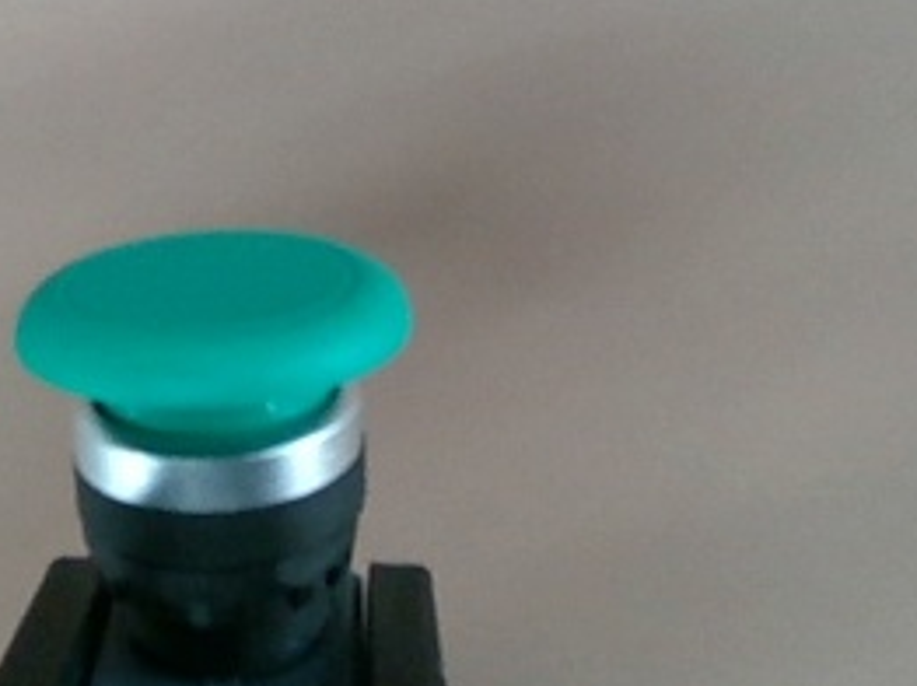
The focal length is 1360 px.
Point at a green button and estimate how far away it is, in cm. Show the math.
Position in the image: (211, 341)
Edges: (15, 343), (404, 343)
Apparent size = 404 − 15 = 389 px
True size ≈ 3.7 cm
Distance from the camera = focal length × true size ÷ apparent size = 1360 × 3.7 ÷ 389 = 12.9 cm
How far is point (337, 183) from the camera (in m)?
0.442
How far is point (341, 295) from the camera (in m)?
0.135
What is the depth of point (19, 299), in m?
0.462
